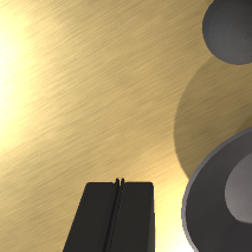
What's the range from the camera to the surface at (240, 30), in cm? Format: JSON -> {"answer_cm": 14.9}
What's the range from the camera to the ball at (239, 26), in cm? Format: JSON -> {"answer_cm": 14.8}
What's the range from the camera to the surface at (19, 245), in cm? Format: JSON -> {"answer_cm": 29.8}
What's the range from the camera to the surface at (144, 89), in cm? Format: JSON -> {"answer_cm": 21.4}
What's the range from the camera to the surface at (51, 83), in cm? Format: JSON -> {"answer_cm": 22.0}
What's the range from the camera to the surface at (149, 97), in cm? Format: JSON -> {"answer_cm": 21.6}
